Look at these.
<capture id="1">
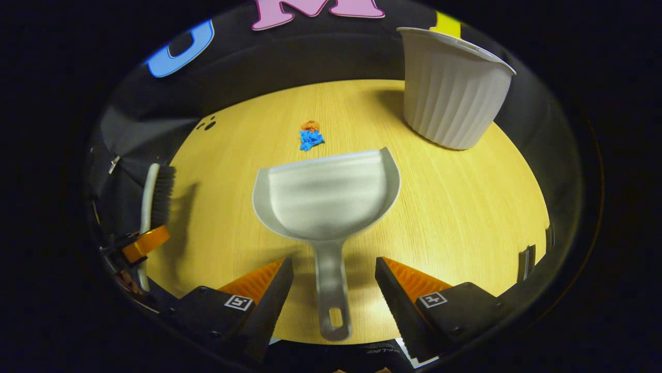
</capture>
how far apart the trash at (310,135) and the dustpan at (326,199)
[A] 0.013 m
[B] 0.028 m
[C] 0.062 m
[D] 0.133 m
D
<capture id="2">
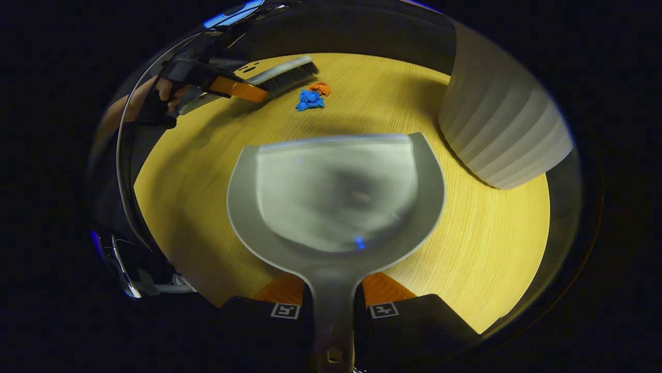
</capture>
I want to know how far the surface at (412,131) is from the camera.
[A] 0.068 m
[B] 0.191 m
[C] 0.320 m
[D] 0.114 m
B
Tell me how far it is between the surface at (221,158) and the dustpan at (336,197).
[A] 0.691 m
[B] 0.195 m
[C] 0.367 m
B
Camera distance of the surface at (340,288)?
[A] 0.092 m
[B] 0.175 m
A
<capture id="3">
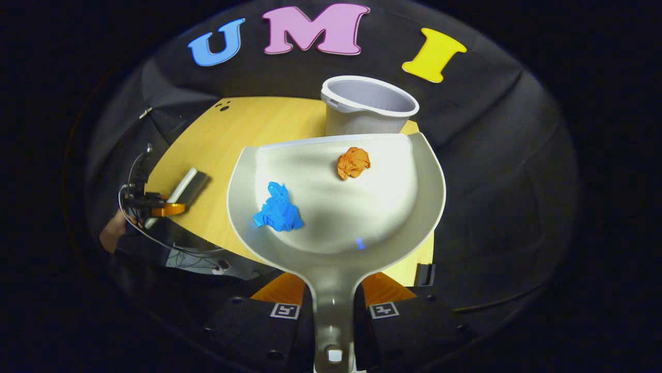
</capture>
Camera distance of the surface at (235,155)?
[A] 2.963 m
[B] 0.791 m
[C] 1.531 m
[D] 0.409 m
D
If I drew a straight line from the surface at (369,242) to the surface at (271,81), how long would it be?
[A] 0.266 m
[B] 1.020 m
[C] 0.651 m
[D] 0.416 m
C
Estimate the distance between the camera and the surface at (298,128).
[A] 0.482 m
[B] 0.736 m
A
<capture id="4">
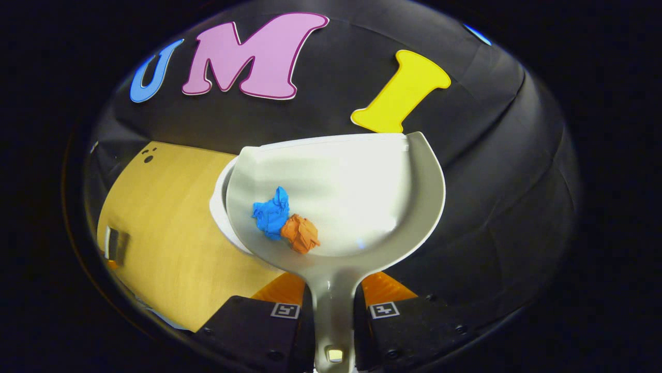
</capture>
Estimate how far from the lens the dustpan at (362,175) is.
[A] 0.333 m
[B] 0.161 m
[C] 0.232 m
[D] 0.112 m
B
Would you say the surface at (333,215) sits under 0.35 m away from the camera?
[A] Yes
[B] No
A
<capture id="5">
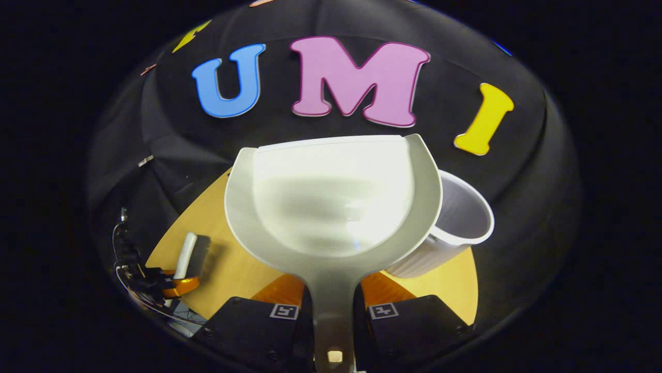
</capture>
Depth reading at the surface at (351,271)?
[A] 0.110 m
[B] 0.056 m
A
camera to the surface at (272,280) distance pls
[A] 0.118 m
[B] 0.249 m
B
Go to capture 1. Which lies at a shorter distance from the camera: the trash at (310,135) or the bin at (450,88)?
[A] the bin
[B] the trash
A
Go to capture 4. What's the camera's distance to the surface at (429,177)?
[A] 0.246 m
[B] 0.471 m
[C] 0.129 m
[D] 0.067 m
C
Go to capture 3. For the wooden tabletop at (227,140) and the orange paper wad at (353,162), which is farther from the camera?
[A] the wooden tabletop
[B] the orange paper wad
A
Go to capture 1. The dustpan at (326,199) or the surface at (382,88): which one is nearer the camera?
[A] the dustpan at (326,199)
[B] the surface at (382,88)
A
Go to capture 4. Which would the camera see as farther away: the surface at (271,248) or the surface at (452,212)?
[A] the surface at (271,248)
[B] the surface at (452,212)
B
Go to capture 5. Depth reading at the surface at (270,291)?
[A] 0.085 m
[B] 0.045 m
A
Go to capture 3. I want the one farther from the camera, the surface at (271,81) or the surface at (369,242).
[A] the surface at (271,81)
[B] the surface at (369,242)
A
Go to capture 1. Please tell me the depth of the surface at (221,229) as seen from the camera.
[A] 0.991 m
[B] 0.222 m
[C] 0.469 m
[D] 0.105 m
B
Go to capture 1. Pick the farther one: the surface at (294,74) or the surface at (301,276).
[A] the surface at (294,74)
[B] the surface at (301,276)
A
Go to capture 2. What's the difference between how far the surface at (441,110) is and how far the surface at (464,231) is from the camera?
0.031 m
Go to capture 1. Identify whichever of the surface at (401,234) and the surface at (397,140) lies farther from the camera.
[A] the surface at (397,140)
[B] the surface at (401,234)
A
